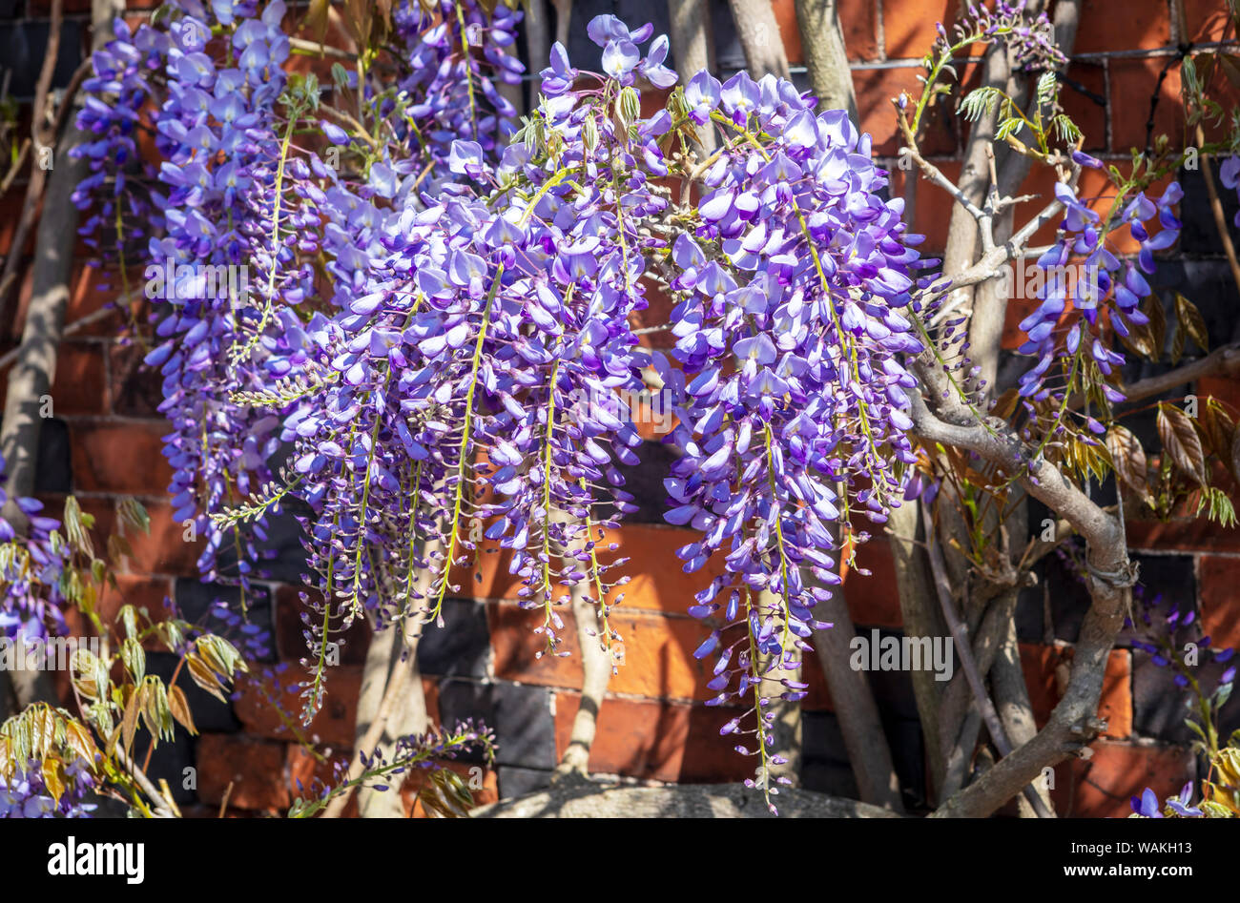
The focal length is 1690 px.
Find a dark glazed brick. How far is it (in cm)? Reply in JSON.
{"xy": [505, 718], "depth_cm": 144.6}
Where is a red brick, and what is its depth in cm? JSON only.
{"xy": [641, 565], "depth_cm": 137.5}
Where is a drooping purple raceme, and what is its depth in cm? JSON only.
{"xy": [785, 371], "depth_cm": 98.0}
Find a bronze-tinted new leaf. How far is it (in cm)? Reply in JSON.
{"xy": [1181, 441], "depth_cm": 113.5}
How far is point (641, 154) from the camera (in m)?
1.010
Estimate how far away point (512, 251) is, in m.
0.987
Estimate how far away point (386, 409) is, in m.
1.054
